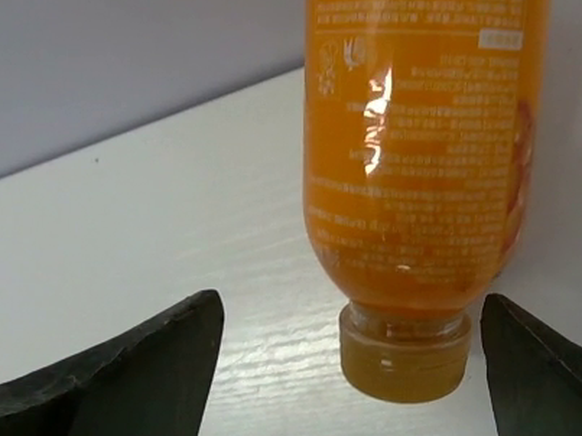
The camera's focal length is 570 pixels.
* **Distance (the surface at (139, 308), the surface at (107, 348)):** 13.5 cm.
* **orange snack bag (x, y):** Orange snack bag not found.
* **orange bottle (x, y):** (419, 166)
